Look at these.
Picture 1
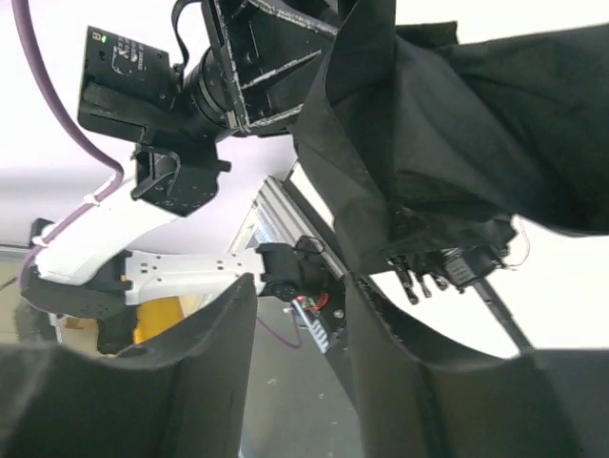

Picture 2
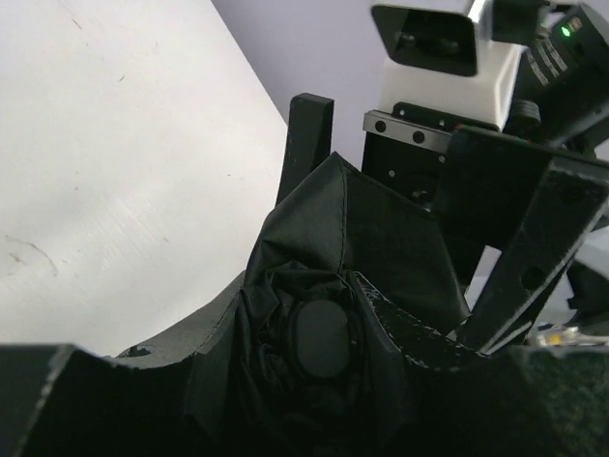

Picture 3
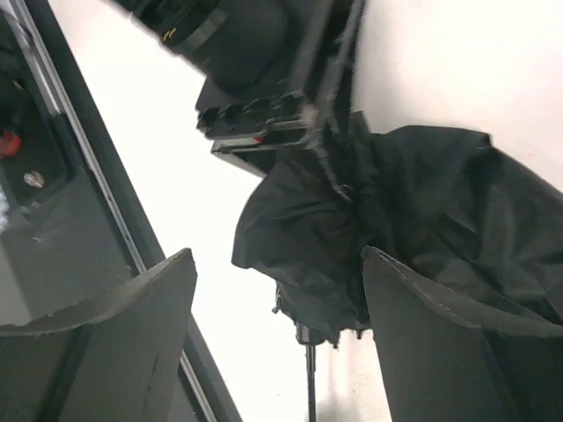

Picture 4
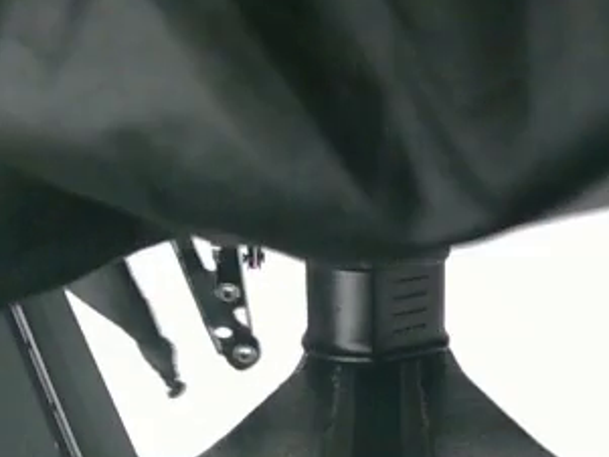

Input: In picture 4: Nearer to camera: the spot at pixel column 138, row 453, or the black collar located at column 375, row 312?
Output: The black collar located at column 375, row 312.
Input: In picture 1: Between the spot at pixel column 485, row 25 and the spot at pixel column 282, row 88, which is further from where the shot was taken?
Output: The spot at pixel column 485, row 25.
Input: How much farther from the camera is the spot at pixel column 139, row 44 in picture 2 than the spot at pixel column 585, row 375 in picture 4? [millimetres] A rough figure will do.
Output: 97 mm.
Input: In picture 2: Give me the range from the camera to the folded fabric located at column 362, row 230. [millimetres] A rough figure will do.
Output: 140 mm.
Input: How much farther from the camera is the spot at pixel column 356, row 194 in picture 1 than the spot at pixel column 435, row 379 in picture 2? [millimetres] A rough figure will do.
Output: 133 mm.
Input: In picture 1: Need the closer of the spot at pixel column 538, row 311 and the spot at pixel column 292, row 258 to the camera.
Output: The spot at pixel column 538, row 311.
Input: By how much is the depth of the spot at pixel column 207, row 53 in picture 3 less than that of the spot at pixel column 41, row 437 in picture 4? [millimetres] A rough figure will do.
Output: 292 mm.
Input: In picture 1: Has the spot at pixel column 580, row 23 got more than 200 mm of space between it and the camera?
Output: Yes.
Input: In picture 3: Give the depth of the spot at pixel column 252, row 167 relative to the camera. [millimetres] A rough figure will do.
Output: 234 mm.
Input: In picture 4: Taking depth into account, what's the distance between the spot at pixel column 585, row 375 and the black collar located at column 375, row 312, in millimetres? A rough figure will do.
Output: 302 mm.
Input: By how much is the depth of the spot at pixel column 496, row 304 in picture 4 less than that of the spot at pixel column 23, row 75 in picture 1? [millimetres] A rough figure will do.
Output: 158 mm.
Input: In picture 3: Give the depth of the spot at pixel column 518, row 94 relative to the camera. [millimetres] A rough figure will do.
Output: 232 mm.
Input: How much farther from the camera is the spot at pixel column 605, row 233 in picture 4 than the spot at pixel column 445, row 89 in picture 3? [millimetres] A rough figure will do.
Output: 151 mm.
